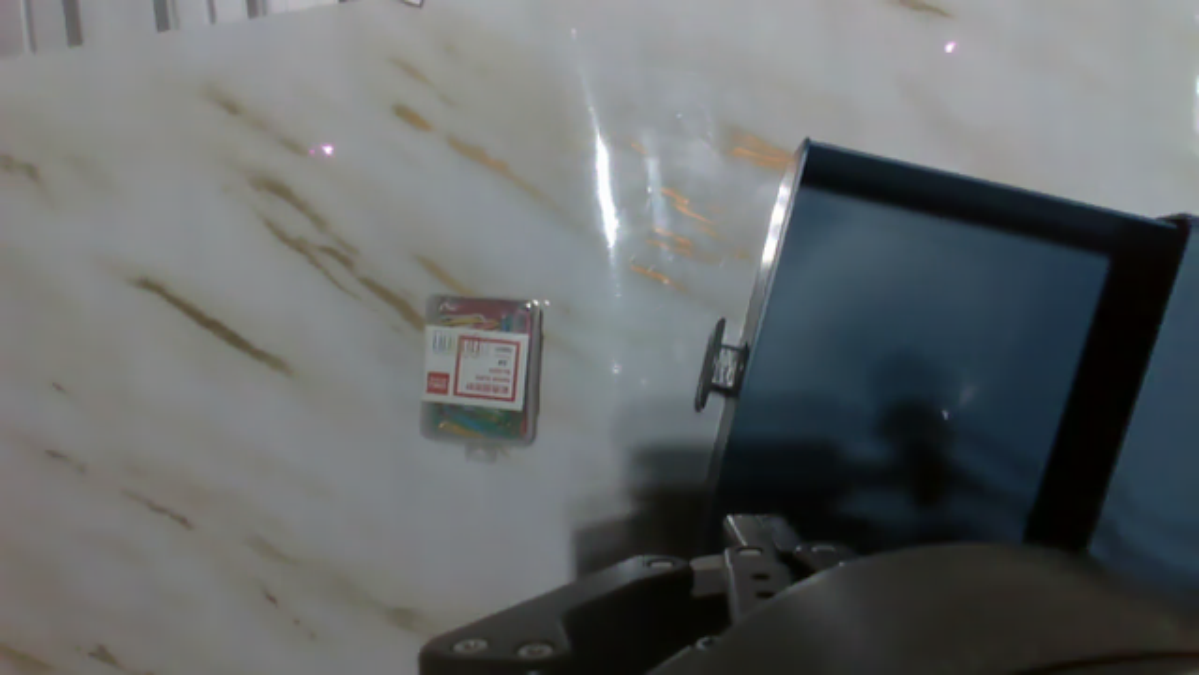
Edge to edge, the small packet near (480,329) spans 2.0 in.
